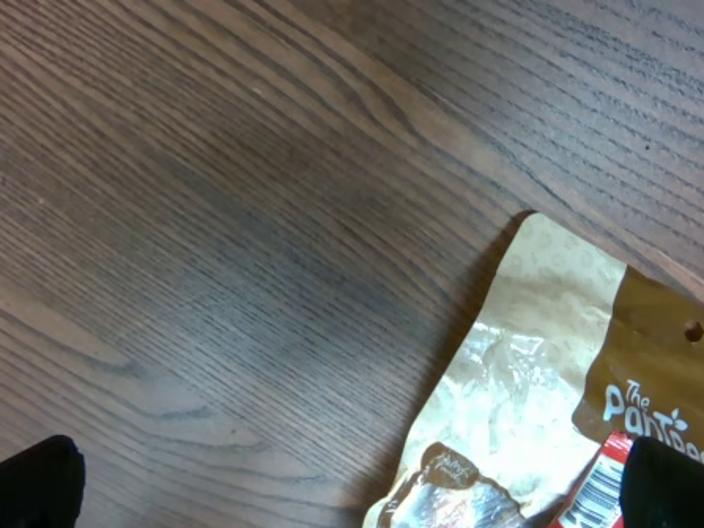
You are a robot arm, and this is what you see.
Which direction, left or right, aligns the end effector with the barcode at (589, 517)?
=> Right.
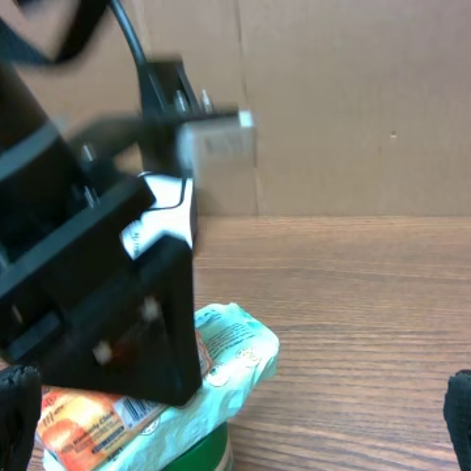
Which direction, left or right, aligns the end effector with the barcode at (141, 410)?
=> Left.
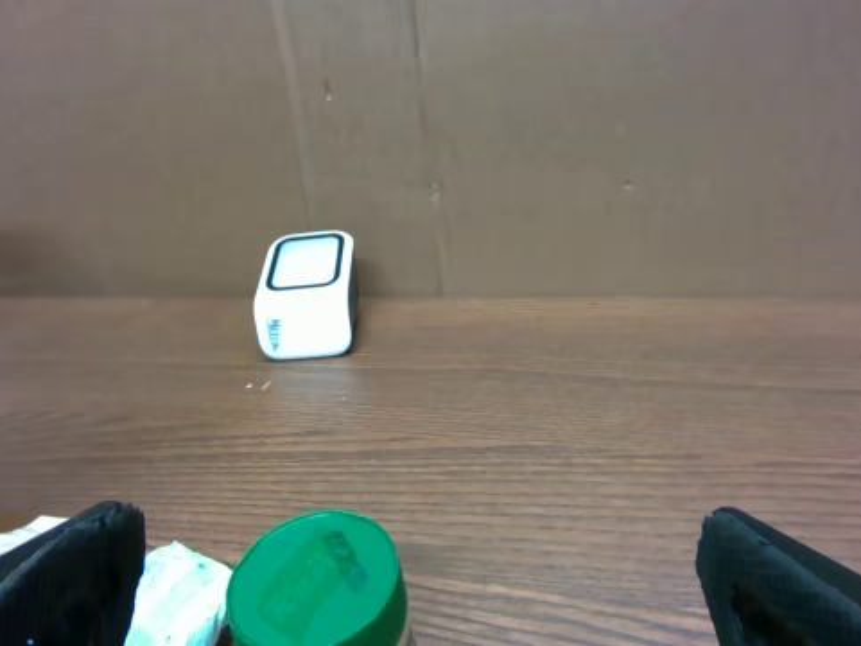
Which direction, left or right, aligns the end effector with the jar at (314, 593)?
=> Left.
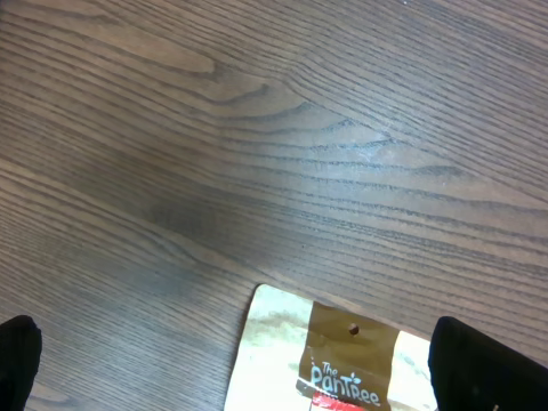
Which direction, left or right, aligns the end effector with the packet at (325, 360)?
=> Right.
